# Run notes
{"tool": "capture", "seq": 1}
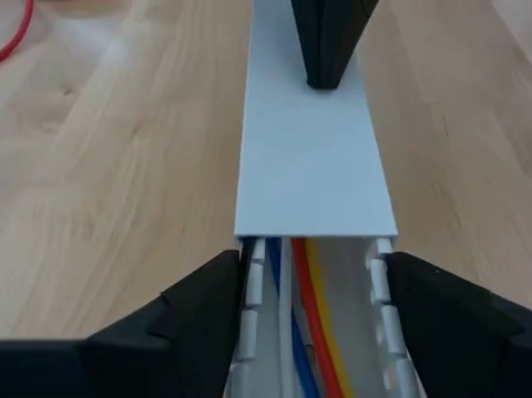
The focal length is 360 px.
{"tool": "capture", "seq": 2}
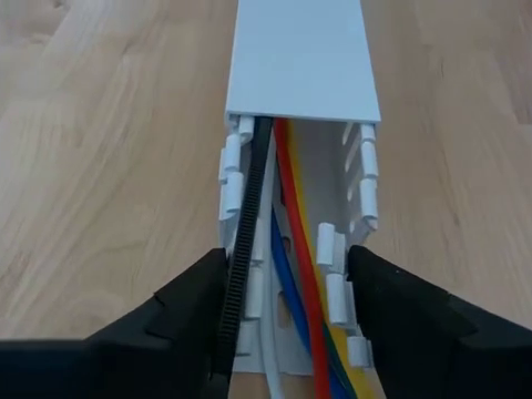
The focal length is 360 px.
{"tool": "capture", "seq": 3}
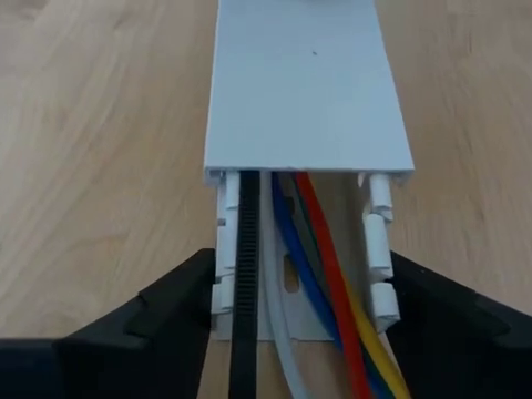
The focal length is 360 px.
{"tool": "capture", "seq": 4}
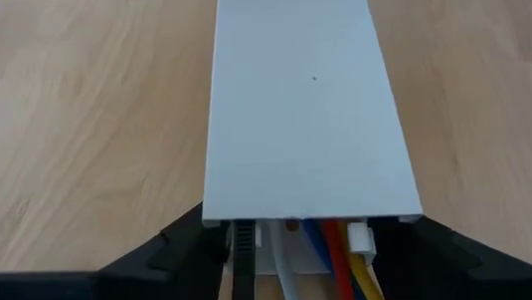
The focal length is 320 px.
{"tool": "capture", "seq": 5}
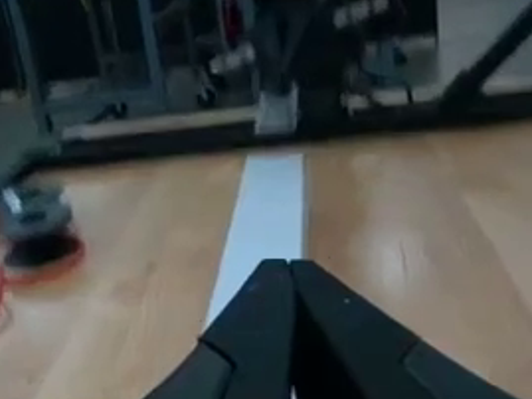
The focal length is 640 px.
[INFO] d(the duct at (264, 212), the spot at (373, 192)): 168mm
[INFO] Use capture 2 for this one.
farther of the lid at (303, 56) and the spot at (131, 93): The spot at (131, 93)
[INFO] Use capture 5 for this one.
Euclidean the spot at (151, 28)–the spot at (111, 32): 681mm
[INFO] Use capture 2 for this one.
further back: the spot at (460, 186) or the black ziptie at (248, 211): The spot at (460, 186)
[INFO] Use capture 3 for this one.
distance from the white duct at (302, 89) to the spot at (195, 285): 58mm
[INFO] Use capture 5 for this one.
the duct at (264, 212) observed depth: 476mm
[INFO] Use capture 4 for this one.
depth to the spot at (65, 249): 121mm
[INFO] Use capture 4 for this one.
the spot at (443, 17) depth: 178mm
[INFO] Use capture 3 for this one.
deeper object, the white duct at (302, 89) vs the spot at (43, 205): The spot at (43, 205)
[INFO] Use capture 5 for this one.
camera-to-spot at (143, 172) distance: 742mm
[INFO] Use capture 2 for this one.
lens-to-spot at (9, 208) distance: 144mm
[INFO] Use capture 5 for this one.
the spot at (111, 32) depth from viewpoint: 3236mm
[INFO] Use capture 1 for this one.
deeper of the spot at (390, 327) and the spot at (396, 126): The spot at (396, 126)
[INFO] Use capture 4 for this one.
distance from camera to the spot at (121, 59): 165mm
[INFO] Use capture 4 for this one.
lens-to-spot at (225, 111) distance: 90mm
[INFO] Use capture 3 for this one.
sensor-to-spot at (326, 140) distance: 88mm
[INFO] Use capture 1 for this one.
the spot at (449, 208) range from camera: 173mm
